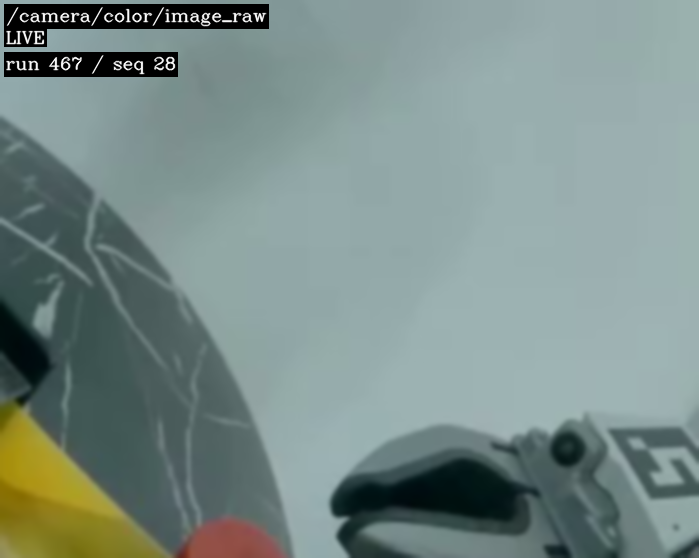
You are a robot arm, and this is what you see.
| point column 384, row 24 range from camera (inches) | 21.4 |
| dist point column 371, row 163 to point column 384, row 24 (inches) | 7.8 |
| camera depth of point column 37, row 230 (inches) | 10.5 |
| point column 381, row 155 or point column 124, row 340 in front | point column 124, row 340 |
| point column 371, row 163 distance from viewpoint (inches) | 23.8 |
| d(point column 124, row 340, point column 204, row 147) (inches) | 13.2 |
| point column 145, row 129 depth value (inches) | 18.6 |
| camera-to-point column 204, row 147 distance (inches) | 20.0 |
